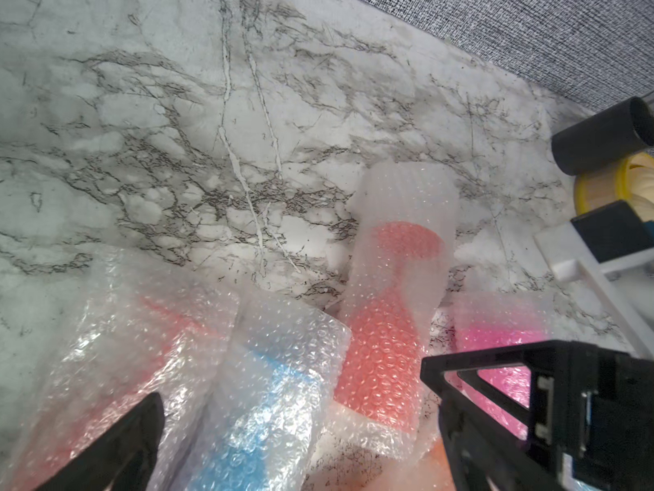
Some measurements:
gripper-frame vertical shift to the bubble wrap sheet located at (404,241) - Down by 0.8 inches.
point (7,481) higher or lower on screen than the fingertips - Lower.
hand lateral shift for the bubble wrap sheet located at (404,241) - Right by 4.0 inches.
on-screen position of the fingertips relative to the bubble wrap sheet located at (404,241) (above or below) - Below.
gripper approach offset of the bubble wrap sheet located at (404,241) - 6.7 inches.
